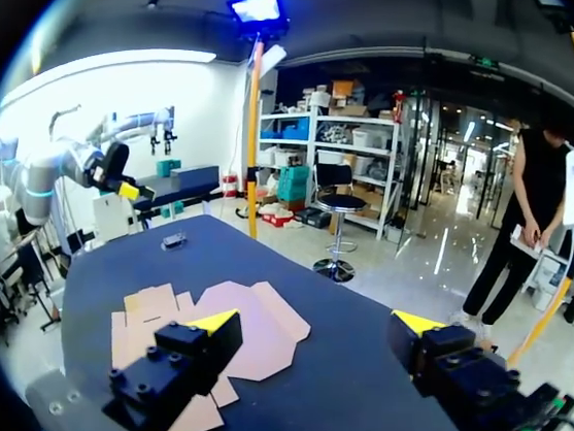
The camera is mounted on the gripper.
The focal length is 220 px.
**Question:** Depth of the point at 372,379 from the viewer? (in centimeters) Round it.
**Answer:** 25

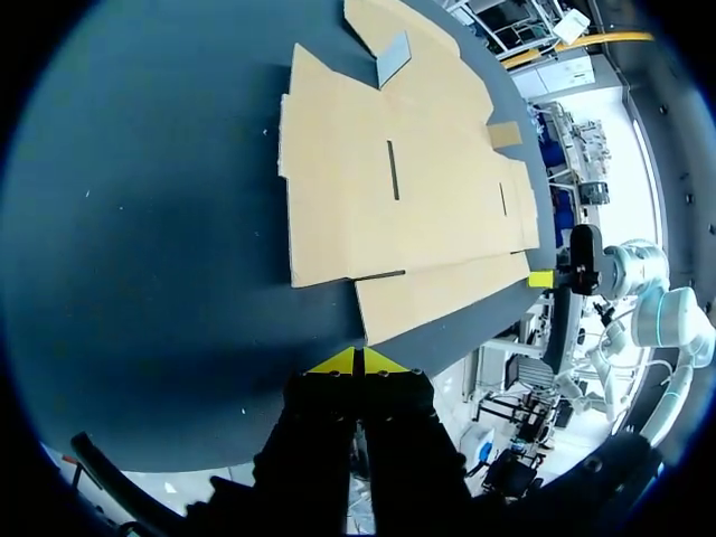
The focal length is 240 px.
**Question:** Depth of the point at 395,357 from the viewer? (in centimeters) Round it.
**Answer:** 15

